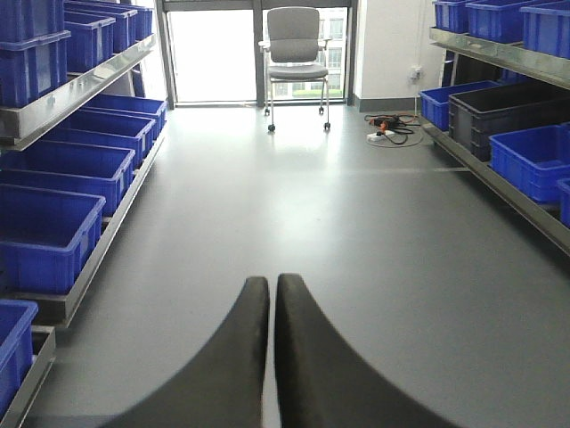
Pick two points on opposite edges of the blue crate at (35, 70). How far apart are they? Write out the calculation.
Real span ~ 15.2 cm
Endpoints: (35, 38), (35, 99)
Apparent span = 99 - 38 = 61 px
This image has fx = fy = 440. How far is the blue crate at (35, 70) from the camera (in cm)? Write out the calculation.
Depth = focal length * real span / apparent span = 440 * 15.2 / 61 = 109.6 cm
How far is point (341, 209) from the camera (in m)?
2.215
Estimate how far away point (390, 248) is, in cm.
188.8
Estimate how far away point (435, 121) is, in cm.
270.1
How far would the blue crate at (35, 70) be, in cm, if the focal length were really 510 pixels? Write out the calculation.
Depth = focal length * real span / apparent span = 510 * 15.2 / 61 = 127.1 cm
